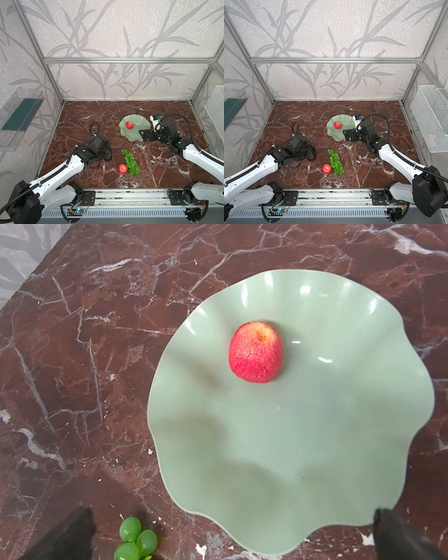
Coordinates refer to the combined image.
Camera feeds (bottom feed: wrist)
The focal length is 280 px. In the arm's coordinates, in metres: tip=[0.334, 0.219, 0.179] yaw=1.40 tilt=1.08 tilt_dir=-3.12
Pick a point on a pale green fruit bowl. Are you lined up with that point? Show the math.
Pale green fruit bowl: at (272, 446)
Where the gripper would land if lowered straight down: (283, 537)
Gap right in the picture ≈ -0.012 m
Gap up in the picture ≈ 0.071 m
Picture right, in the arm's axes = (cos(yaw), sin(yaw)) = (cos(1.40), sin(1.40)) = (0.170, 0.985)
Picture up, in the arm's axes = (-sin(yaw), cos(yaw)) = (-0.985, 0.170)
Move = gap right × picture right + gap up × picture up = -0.012 × (0.170, 0.985) + 0.071 × (-0.985, 0.170) = (-0.072, 0.000) m
Goal = tip + move = (0.334, 0.219) + (-0.072, 0.000) = (0.262, 0.219) m
Distance to move = √((-0.072)² + 0.000²) = 0.072 m
Lined up (within 0.02 m)? 0.072 ≥ 0.02, so no
